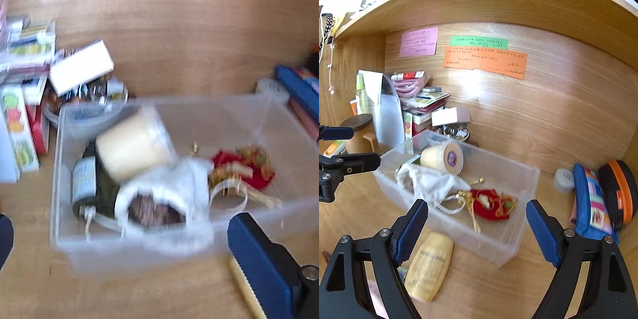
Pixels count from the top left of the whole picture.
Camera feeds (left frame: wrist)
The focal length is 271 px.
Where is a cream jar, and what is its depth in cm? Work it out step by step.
Location: (135, 143)
Opposite edges: (102, 162), (167, 130)
Apparent size = √((167 - 102)² + (162 - 130)²) = 72 px
Physical size ≈ 6.7 cm
Distance = focal length × physical size / apparent size = 271 × 6.7 / 72 = 25.2 cm
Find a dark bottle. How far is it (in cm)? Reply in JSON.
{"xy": [83, 182], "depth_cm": 24.4}
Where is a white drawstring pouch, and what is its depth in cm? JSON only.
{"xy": [160, 203], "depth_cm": 20.5}
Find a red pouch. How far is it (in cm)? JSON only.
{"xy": [246, 160], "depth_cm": 29.5}
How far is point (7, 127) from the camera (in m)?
0.269
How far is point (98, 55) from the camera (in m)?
0.290
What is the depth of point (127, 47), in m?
0.362
